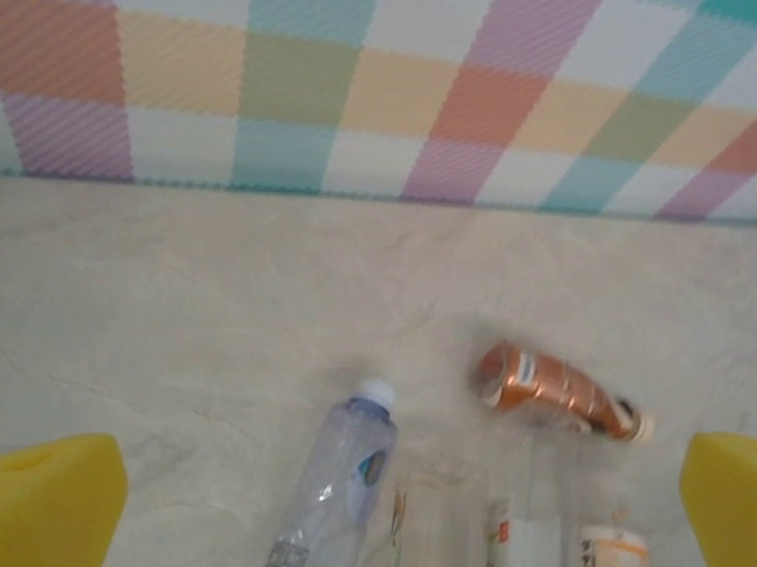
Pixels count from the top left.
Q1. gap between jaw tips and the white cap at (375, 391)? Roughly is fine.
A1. 339 millimetres

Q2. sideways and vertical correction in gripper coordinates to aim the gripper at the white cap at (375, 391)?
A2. 17 millimetres to the left, 209 millimetres down

